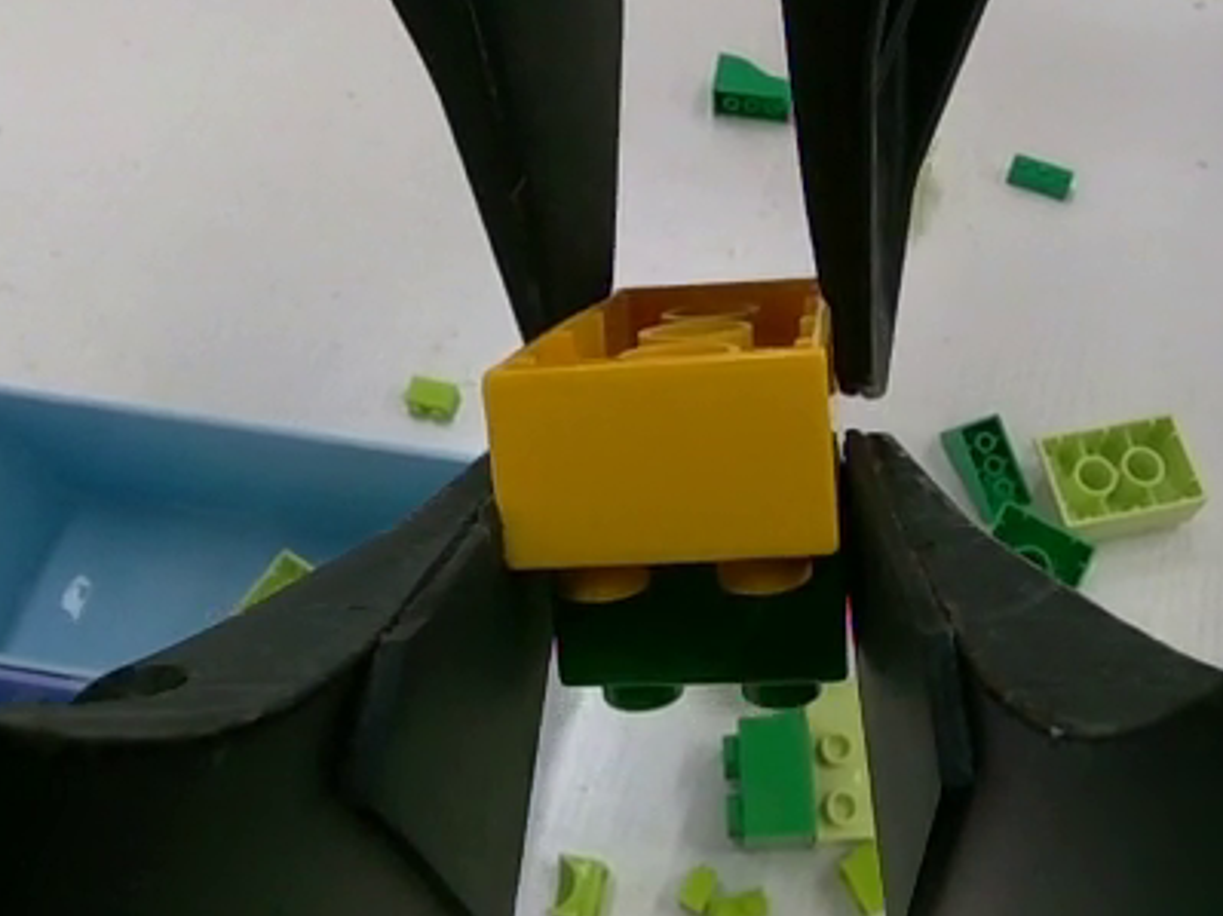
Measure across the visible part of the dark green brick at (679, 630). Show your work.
Actual size ≈ 2.9 cm
Opposite edges: (559, 641), (840, 617)
Apparent size = √((840 - 559)² + (641 - 617)²) = 282 px
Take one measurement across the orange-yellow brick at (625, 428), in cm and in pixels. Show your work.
Actual size ≈ 3.1 cm
Opposite edges: (489, 437), (832, 416)
Apparent size = √((832 - 489)² + (437 - 416)²) = 344 px
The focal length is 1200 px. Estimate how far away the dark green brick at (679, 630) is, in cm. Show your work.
Depth = focal length · actual size / apparent size = 1200 · 2.9 / 282 = 12.3 cm
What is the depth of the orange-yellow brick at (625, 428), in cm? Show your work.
Depth = focal length · actual size / apparent size = 1200 · 3.1 / 344 = 10.8 cm
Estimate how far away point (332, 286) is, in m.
0.438
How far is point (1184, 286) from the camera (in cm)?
44.3
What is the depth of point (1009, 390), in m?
0.420
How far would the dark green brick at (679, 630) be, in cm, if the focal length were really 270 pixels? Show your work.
Depth = focal length · actual size / apparent size = 270 · 2.9 / 282 = 2.8 cm
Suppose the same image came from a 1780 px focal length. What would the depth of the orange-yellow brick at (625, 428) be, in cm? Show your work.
Depth = focal length · actual size / apparent size = 1780 · 3.1 / 344 = 16.0 cm
